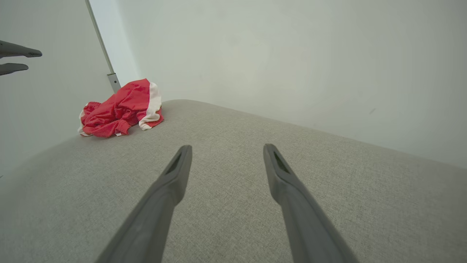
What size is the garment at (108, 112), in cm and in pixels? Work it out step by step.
True size ≈ 17.5 cm
Edge pixels: (80, 119), (161, 100)
Apparent size = √((161 − 80)² + (119 − 100)²) = 83 px
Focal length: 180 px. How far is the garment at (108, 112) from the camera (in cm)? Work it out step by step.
Depth = focal length × true size / apparent size = 180 × 17.5 / 83 = 38.0 cm
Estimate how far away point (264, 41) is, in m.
0.50
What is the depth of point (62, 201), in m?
0.23
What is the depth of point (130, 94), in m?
0.40
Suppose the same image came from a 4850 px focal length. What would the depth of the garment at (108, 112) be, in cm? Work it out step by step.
Depth = focal length × true size / apparent size = 4850 × 17.5 / 83 = 1022.6 cm
